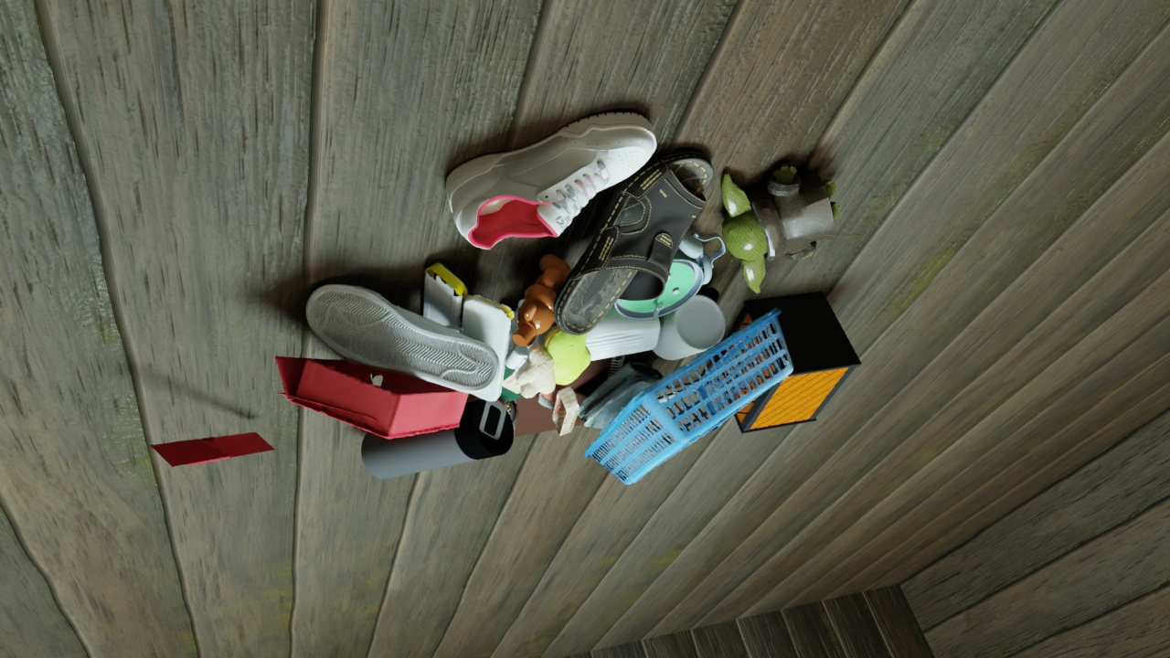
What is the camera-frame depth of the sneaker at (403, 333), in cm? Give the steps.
Opposite edges: (307, 300), (501, 383)
True size across the view ~ 25.6 cm
Size in the image = sqrt((501 - 307)**2 + (383 - 300)**2) = 211 px
Focal length ~ 840 px
Depth = focal length * true size / size in the image = 840 * 25.6 / 211 = 101.9 cm
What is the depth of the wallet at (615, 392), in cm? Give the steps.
Opposite edges: (584, 424), (650, 366)
True size across the view ~ 14.0 cm
Size in the image = sqrt((650 - 584)**2 + (424 - 366)**2) = 88 px
Depth = focal length * true size / size in the image = 840 * 14.0 / 88 = 133.6 cm
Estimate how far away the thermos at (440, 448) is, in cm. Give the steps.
Opposite edges: (360, 455), (514, 422)
True size across the view ~ 22.9 cm
Size in the image = sqrt((514 - 360)**2 + (455 - 422)**2) = 157 px
Depth = focal length * true size / size in the image = 840 * 22.9 / 157 = 122.5 cm
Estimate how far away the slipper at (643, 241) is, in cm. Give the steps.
Opposite edges: (688, 149), (586, 332)
True size across the view ~ 24.8 cm
Size in the image = sqrt((688 - 586)**2 + (332 - 149)**2) = 210 px
Depth = focal length * true size / size in the image = 840 * 24.8 / 210 = 99.2 cm
